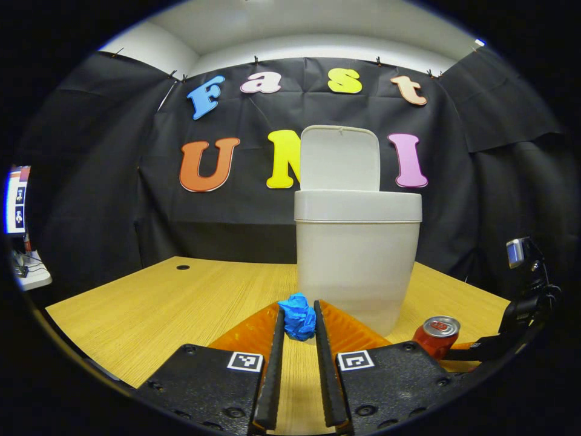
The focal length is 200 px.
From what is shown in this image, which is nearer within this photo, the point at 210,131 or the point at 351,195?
the point at 351,195

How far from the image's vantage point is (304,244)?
0.249 metres

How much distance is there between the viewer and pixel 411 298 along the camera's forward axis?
378 mm

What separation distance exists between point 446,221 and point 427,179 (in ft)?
0.768

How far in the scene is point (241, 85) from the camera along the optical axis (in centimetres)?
75.3

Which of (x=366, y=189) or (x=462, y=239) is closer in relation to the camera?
(x=366, y=189)

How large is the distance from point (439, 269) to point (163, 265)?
1173 mm

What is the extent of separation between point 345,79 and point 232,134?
673 mm

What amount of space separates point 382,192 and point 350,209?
52 mm

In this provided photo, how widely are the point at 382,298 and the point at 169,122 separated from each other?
3.778 feet

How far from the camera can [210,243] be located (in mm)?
741

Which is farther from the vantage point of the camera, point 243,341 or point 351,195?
point 351,195

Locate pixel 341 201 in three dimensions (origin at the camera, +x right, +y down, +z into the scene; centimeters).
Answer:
(6.1, -2.2, 22.5)

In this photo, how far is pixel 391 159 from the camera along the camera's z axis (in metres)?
0.713

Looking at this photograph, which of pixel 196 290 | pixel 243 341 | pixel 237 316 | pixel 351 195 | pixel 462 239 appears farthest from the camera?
pixel 462 239

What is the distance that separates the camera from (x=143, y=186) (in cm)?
70.9

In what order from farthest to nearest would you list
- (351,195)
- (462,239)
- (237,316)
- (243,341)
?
(462,239) → (237,316) → (351,195) → (243,341)

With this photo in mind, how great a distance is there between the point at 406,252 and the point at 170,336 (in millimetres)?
429

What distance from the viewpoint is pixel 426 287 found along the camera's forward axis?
0.416m

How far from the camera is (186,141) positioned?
768mm

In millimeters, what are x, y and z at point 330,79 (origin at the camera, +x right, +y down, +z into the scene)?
(191, -814, 729)

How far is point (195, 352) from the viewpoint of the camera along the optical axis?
61mm

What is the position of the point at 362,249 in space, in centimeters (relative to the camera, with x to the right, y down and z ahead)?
(9.2, 4.6, 23.0)
